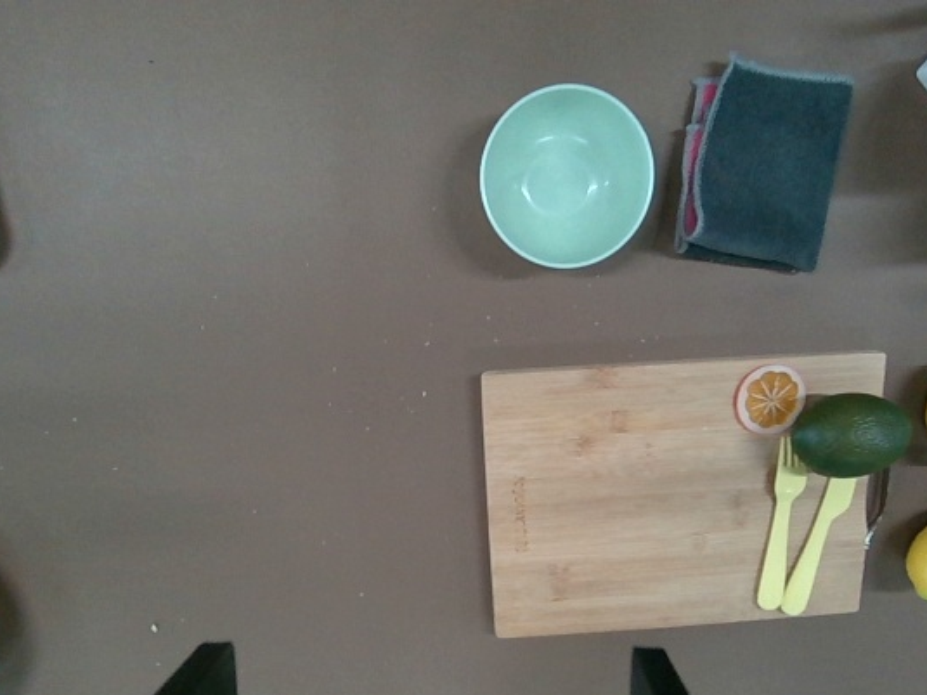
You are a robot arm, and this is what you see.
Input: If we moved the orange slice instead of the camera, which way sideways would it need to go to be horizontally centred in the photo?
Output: left
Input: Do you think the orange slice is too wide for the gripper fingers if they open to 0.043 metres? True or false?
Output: true
